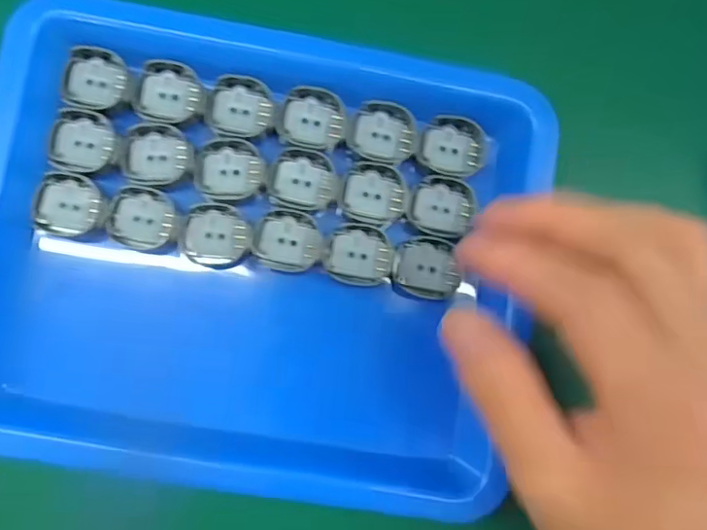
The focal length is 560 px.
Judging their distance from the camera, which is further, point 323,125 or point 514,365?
point 323,125

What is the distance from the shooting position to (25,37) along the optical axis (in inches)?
8.08

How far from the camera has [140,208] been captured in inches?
8.78

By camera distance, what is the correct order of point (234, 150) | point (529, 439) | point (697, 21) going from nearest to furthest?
1. point (529, 439)
2. point (234, 150)
3. point (697, 21)

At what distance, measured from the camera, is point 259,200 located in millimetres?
228

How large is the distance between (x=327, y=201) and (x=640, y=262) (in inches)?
4.59

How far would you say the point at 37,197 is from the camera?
0.710ft

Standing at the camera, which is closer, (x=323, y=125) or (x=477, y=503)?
(x=477, y=503)

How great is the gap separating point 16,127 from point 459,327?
179 mm

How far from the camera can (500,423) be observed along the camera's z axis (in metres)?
0.169

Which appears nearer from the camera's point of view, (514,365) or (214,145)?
(514,365)

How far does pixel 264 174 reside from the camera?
228mm

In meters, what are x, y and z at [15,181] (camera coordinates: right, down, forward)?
(-0.130, -0.032, 0.209)

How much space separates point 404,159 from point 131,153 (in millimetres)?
112

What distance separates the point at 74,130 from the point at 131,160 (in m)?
0.025

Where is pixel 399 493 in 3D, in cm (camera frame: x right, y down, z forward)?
(1.8, 8.9, 22.0)

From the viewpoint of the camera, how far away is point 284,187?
23.0 centimetres

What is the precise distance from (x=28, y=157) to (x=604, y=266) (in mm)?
210

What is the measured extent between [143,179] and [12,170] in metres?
0.047

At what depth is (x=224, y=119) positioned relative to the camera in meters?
0.229

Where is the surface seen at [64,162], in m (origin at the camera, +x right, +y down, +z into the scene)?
(-0.117, -0.041, 0.221)

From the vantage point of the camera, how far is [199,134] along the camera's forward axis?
0.739 feet

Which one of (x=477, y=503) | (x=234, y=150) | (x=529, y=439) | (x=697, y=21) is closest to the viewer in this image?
(x=529, y=439)
